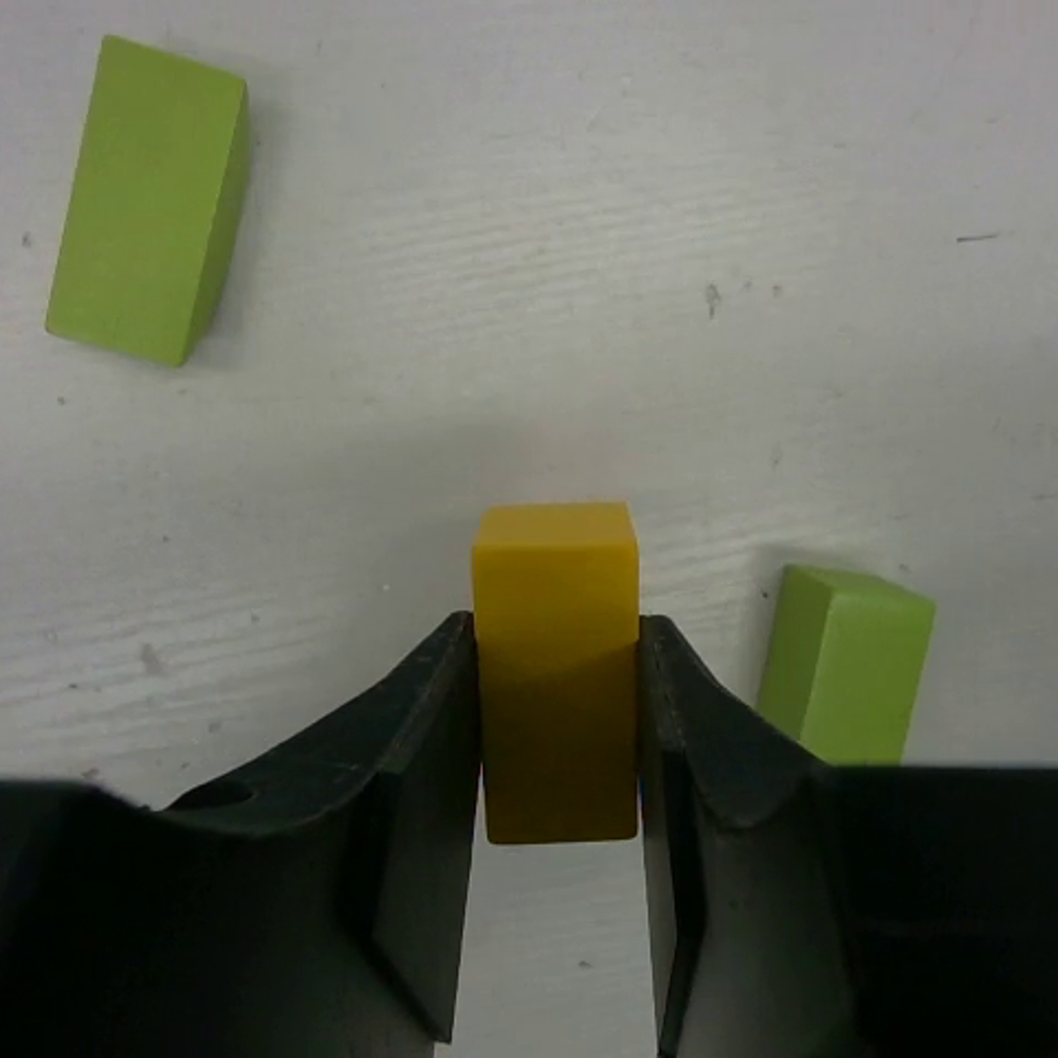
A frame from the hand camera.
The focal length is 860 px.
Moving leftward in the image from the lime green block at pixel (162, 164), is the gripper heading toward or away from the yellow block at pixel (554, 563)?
Away from
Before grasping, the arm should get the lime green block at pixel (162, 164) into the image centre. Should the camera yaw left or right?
Left
